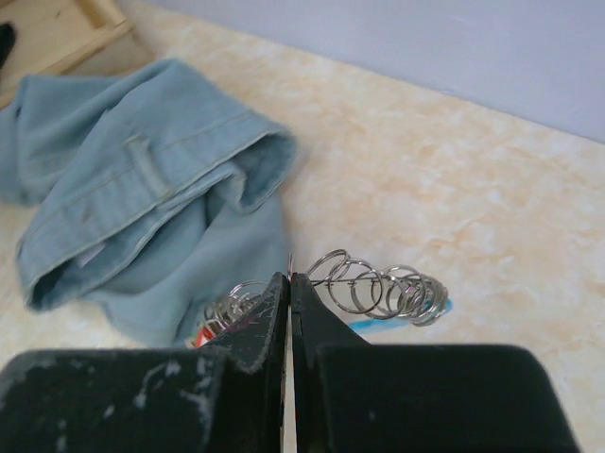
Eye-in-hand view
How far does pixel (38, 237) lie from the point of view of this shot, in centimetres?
roughly 29cm
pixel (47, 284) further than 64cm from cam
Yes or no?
no
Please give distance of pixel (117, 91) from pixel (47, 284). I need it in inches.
roughly 7in
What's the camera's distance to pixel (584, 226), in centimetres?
roughly 35cm
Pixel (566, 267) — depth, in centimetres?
roughly 34cm
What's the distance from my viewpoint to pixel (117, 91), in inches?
roughly 13in
